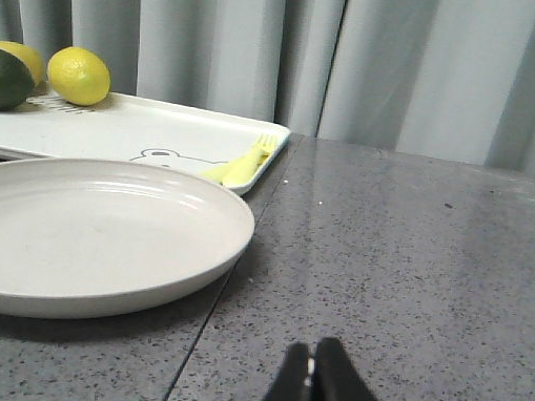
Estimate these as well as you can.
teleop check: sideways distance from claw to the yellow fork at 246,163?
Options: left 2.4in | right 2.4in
left 2.4in
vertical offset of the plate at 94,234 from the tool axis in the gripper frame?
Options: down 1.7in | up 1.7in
down 1.7in
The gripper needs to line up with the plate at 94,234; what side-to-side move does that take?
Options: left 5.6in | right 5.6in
left 5.6in
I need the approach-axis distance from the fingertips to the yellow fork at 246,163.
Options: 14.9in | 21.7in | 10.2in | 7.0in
14.9in
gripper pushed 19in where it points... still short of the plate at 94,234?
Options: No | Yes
No
